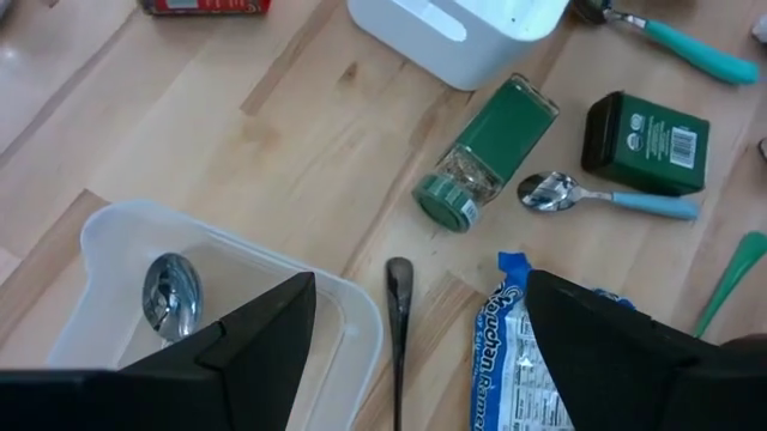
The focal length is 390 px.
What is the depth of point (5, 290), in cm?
22.3
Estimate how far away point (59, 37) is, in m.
0.25
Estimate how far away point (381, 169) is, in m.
0.27
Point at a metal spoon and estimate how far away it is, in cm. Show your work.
Location: (168, 293)
Endpoints: (142, 298), (200, 298)
Size in pixels = 200 - 142 = 58 px
Physical size ≈ 3.1 cm
Distance from the camera = focal length * physical size / size in pixels = 390 * 3.1 / 58 = 20.8 cm
